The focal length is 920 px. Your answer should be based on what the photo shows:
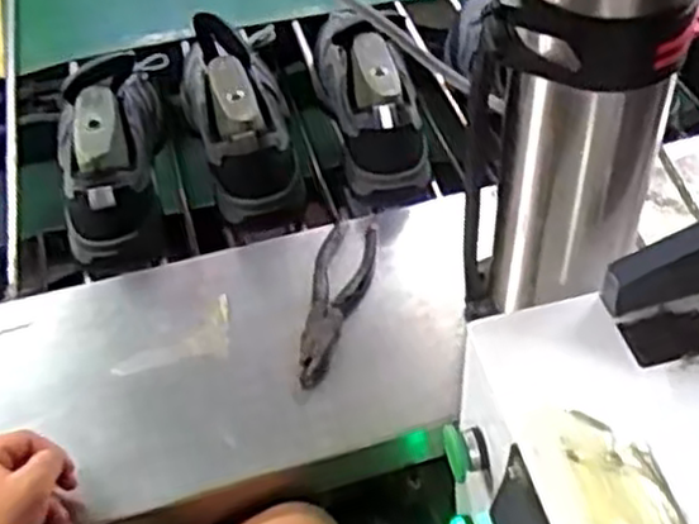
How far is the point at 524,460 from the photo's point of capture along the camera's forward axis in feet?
1.79

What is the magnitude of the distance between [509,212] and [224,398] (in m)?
0.28

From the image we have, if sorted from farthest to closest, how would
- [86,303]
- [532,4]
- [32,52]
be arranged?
[32,52], [86,303], [532,4]

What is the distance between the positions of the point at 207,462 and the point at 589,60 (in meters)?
0.43

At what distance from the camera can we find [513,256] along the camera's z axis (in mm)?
696

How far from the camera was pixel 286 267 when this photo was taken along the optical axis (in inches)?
33.60

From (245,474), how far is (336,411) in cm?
8.5

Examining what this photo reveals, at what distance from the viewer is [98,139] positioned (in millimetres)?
853

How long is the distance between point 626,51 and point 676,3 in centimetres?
3.9

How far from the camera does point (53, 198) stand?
1.43m

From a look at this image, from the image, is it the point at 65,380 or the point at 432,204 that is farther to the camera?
the point at 432,204

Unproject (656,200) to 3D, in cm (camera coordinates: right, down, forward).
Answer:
(31.0, -6.2, 90.7)

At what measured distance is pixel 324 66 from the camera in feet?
3.33

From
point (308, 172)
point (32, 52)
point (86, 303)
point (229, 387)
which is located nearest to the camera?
point (229, 387)

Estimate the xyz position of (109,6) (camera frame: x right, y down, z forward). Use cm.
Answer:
(-34.3, -36.7, 130.8)

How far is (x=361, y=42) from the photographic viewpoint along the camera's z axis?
924 millimetres

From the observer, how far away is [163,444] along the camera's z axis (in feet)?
2.48

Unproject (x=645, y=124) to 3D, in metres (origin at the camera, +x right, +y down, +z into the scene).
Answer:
(0.198, -0.092, 0.596)

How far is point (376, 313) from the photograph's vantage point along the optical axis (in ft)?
2.73

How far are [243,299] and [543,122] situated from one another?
0.34 metres

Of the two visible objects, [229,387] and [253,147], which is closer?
[229,387]

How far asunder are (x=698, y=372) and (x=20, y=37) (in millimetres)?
1031
